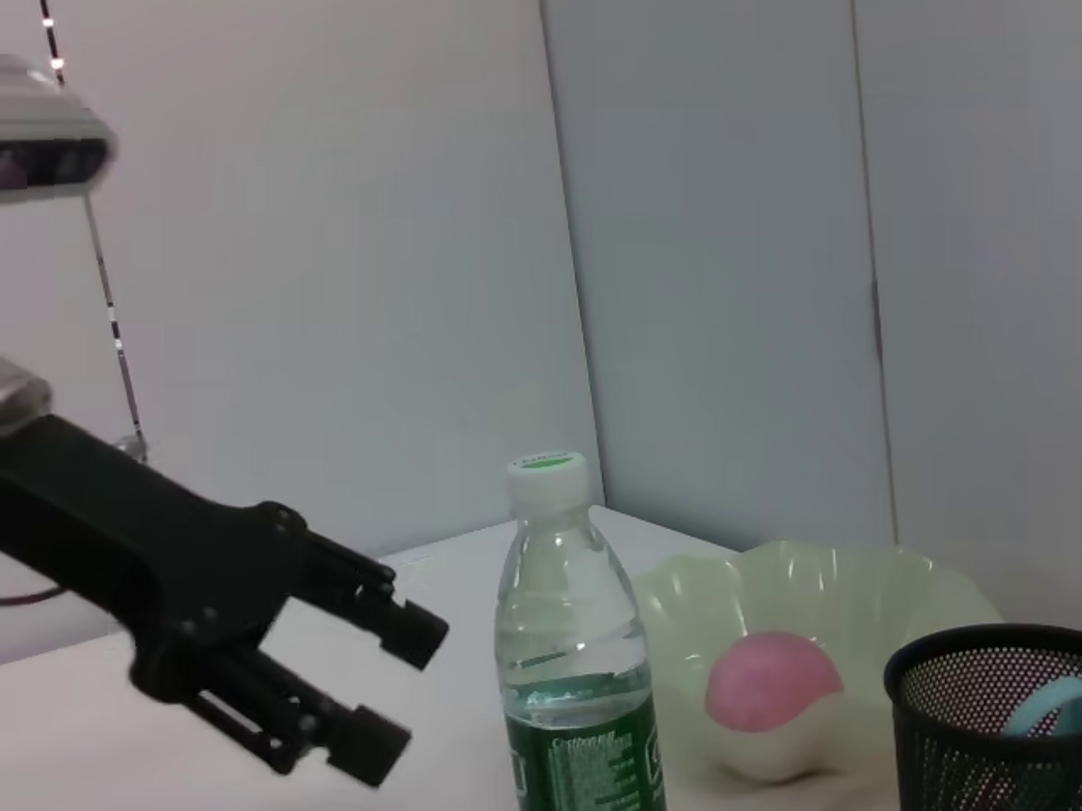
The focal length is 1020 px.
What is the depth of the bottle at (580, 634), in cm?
39.3
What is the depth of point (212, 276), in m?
0.827
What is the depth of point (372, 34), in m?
0.859
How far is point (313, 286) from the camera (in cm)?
86.3
